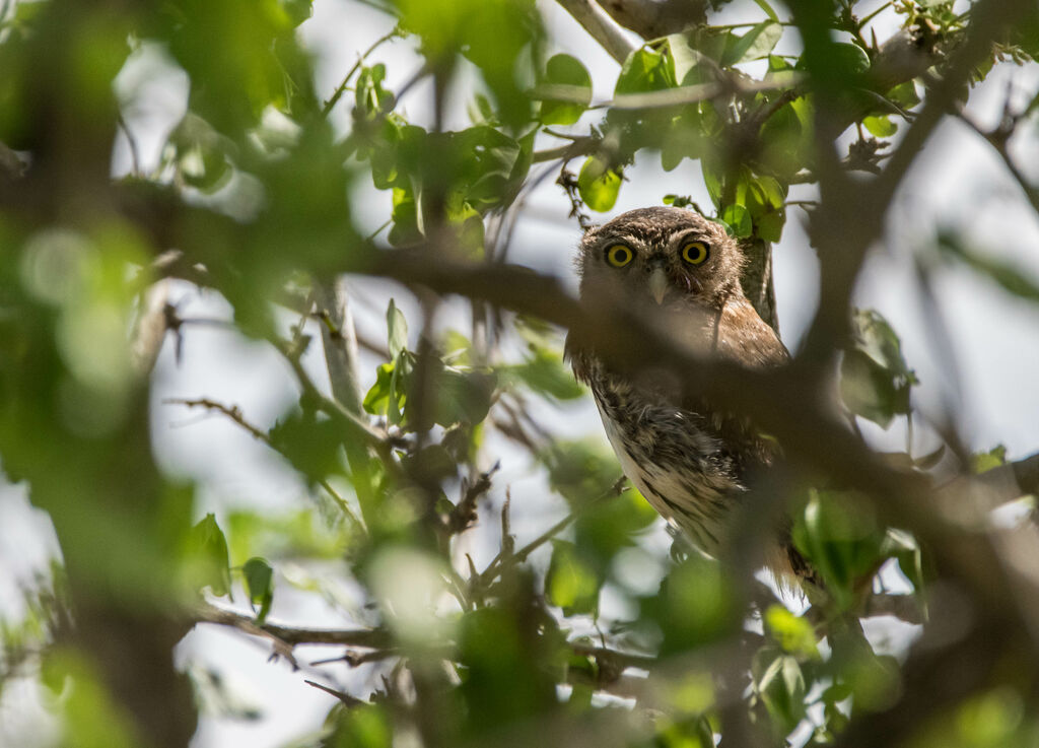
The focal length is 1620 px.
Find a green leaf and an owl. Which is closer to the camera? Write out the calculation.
Green leaf: pixel (875, 370), depth: about 44.0 cm
Owl: pixel (653, 400), depth: about 56.8 cm
Depths: 44.0 < 56.8
Closer to the camera: green leaf
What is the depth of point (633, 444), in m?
0.571
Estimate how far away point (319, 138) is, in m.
0.290
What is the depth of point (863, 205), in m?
0.308
